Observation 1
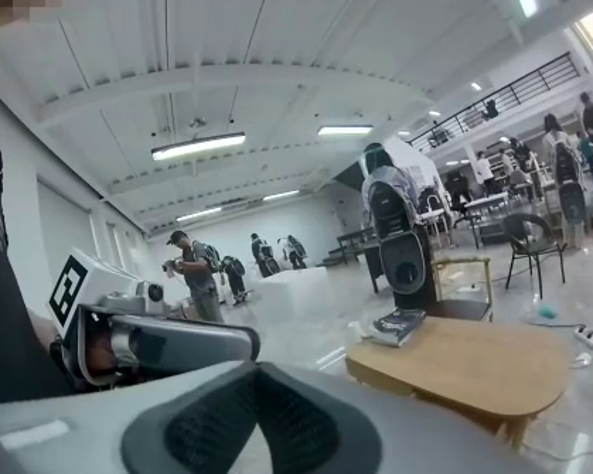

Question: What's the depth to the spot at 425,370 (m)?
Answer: Approx. 0.70m.

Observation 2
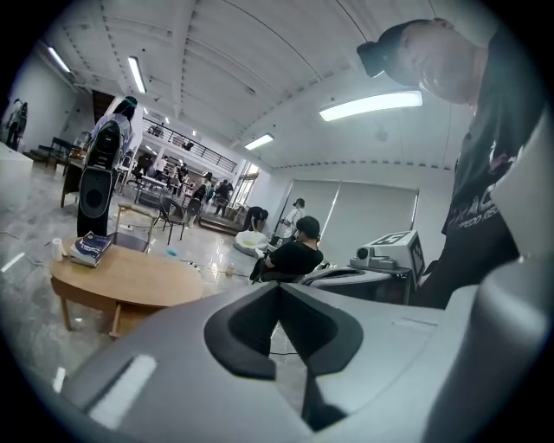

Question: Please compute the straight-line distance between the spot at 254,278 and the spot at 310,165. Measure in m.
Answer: Approx. 3.42m.

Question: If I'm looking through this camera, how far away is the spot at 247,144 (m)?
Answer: Approx. 3.12m.

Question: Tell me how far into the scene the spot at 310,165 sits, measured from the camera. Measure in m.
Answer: Approx. 3.73m.

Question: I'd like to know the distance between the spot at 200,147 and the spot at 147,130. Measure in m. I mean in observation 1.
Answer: Approx. 0.68m.

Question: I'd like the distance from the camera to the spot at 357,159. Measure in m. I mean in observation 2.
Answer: Approx. 2.49m.

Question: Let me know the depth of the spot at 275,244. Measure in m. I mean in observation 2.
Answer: Approx. 3.44m.

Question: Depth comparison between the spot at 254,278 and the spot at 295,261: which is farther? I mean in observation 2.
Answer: The spot at 254,278.

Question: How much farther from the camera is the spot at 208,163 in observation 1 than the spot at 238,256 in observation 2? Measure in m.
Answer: 0.67m.

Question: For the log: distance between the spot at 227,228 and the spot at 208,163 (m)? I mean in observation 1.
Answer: Approx. 1.83m.

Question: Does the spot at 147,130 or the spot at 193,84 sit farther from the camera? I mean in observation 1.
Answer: The spot at 147,130.

